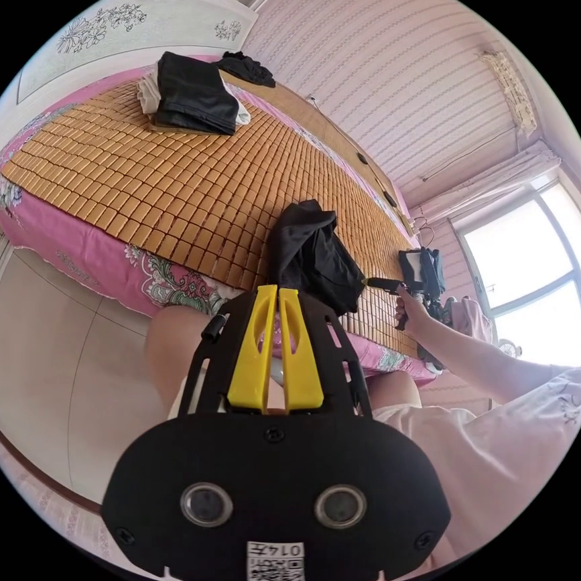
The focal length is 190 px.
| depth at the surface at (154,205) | 23.2 cm |
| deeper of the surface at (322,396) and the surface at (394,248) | the surface at (394,248) |
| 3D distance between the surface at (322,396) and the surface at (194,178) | 38.5 cm |
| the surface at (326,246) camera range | 40.1 cm |
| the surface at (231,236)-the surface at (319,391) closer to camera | the surface at (319,391) |
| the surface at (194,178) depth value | 28.7 cm |
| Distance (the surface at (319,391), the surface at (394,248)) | 94.6 cm |
